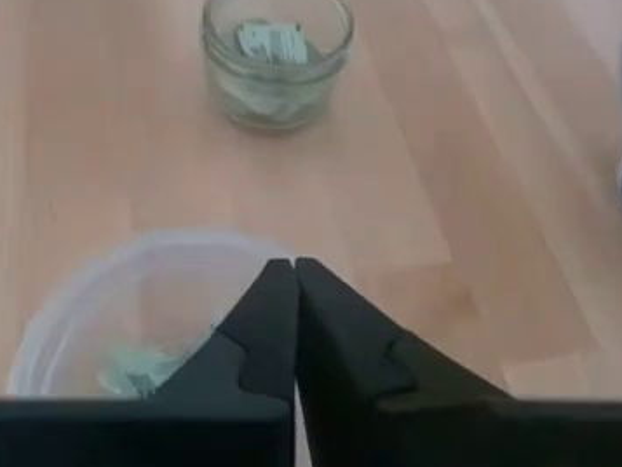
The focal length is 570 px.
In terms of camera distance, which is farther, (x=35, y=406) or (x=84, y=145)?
(x=84, y=145)

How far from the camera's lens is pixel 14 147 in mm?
255

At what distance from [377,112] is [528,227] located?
0.310ft

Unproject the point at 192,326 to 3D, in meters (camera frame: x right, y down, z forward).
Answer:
(-0.047, 0.037, 0.221)

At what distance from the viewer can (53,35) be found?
0.30 meters

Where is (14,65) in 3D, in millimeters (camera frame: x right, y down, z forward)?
(-157, -89, 280)

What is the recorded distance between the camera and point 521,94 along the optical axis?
0.33 meters

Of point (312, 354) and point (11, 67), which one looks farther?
point (11, 67)

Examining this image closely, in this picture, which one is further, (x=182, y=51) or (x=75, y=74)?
(x=182, y=51)

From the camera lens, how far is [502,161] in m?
0.30

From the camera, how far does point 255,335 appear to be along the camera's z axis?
2.92 inches

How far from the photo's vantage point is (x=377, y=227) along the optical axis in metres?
0.27

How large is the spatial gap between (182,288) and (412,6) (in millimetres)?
247

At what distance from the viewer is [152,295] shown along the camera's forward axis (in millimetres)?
210

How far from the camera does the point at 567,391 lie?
24.6 cm

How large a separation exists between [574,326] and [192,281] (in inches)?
6.54

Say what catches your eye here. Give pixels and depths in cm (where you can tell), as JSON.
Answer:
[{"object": "packets", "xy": [270, 40], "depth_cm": 26.8}, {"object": "clear glass", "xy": [276, 100]}, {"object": "wider cup", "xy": [58, 326], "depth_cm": 17.7}]

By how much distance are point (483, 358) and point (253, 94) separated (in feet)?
0.50
